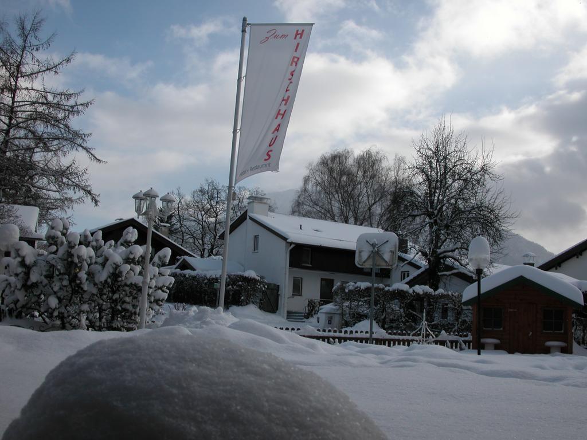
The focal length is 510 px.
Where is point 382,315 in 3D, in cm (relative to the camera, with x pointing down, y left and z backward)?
(427, -397, -2291)

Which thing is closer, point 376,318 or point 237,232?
point 376,318

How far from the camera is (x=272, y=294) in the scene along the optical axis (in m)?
31.0

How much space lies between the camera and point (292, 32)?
14297 mm

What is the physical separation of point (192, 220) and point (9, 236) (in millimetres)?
38486

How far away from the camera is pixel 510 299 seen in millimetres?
16016

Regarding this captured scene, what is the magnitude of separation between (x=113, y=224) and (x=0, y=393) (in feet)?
98.5

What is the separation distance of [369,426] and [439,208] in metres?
27.0

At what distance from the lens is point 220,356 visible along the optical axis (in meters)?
1.71

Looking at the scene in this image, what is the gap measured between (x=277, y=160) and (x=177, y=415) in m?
13.0

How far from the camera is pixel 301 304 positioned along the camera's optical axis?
32219 millimetres

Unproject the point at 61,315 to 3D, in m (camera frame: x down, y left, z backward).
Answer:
(2.16, 5.23, -11.58)

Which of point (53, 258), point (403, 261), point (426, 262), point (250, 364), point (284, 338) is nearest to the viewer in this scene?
point (250, 364)

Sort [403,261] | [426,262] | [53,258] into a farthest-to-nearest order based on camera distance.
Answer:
[403,261], [426,262], [53,258]

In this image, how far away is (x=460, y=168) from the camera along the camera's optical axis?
28.6 m

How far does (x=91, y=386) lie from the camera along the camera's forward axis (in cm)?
153

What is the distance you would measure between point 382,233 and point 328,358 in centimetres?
921

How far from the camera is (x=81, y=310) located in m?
11.6

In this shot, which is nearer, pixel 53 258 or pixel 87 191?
pixel 53 258

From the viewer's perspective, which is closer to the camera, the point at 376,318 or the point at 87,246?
the point at 87,246

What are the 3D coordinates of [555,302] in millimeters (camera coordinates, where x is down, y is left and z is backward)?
(2507, -7937, -15578)

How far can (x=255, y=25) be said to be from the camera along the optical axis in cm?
1500

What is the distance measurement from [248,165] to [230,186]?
111cm
